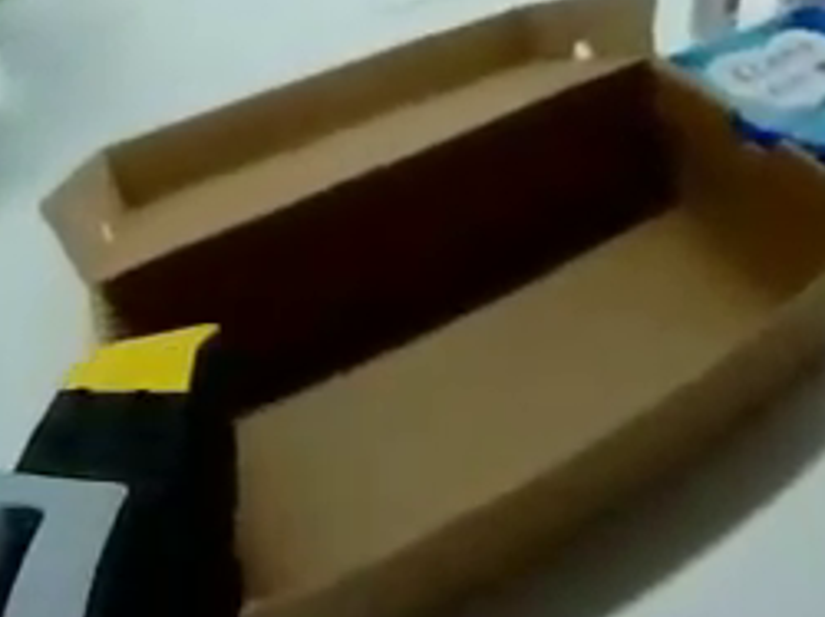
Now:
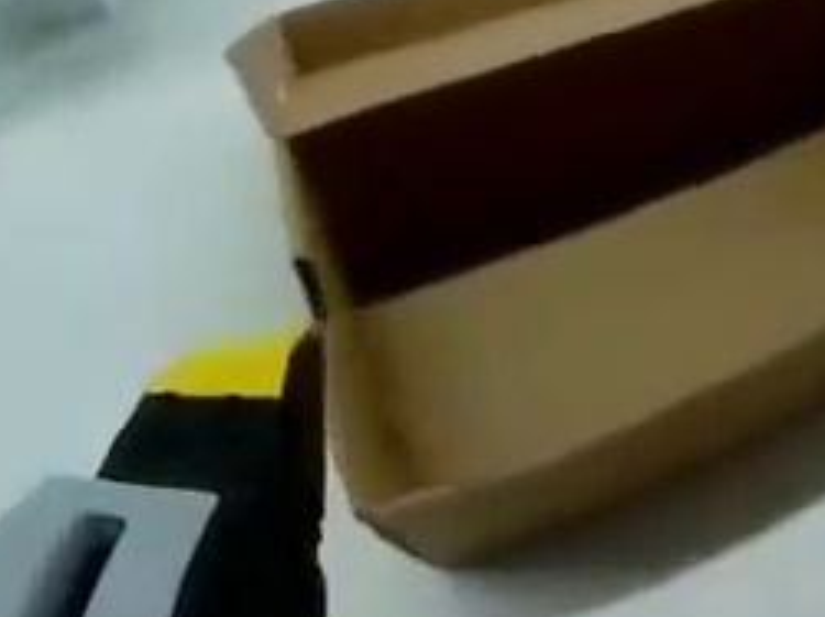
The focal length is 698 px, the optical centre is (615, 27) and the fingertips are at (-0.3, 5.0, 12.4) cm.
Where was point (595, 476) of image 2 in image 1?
[398, 588]
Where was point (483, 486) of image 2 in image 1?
[315, 592]
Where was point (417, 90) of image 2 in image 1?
[232, 224]
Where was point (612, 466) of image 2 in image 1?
[409, 578]
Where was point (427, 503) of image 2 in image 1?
[267, 609]
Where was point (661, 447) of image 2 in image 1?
[454, 558]
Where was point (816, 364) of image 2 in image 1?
[613, 463]
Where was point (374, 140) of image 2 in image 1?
[196, 274]
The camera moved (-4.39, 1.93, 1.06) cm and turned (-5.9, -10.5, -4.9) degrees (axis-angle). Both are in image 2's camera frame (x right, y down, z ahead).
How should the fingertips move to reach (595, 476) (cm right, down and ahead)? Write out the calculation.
Match in image 1: (398, 588)
Lens distortion: too large to triangulate
Depth by eye ≈ 17.6 cm
Right of the camera ≈ -0.6 cm
Down from the camera ≈ 13.3 cm
Offset = (right, down, depth) - fingertips = (-0.6, 13.3, 17.6) - (-0.3, 5.0, 12.4) = (-0.3, 8.3, 5.2) cm
Would closing now pinch that exact spot? no
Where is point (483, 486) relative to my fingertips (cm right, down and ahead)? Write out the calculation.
Match in image 1: (315, 592)
Lens distortion: too large to triangulate
Depth by eye ≈ 14.7 cm
Right of the camera ≈ -3.4 cm
Down from the camera ≈ 11.7 cm
Offset = (right, down, depth) - fingertips = (-3.4, 11.7, 14.7) - (-0.3, 5.0, 12.4) = (-3.1, 6.7, 2.3) cm
Would closing now pinch that exact spot? no
